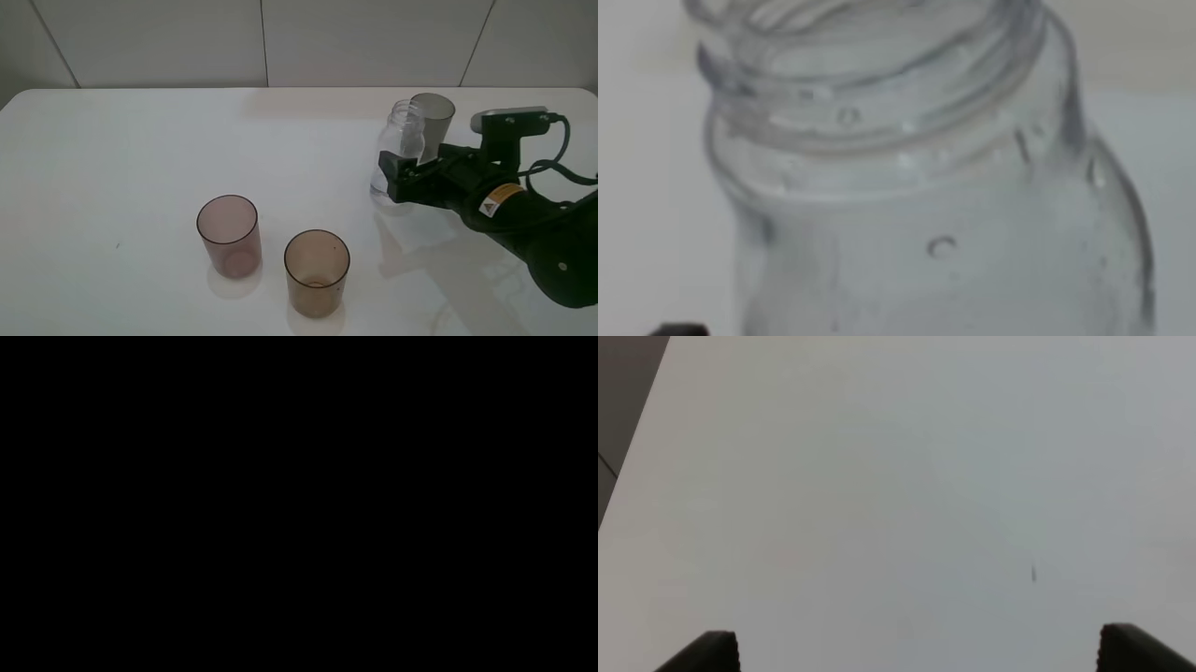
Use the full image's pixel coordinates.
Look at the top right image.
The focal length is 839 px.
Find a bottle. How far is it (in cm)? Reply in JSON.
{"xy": [922, 225], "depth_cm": 29.5}
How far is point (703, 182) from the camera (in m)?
0.34
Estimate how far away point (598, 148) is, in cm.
36.6
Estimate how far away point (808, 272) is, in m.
0.29
